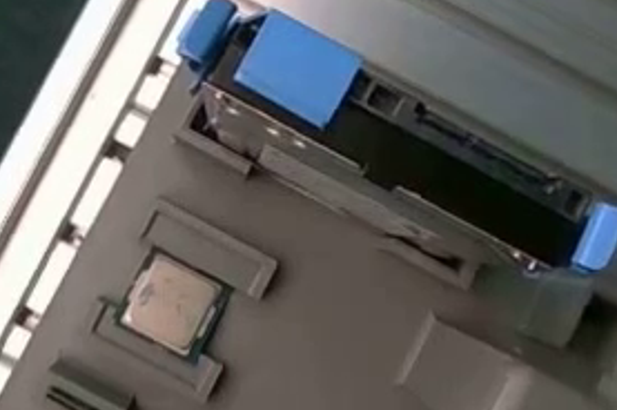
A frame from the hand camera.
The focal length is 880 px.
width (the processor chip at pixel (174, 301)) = 3.5 centimeters
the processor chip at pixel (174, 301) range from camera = 35.8 centimeters
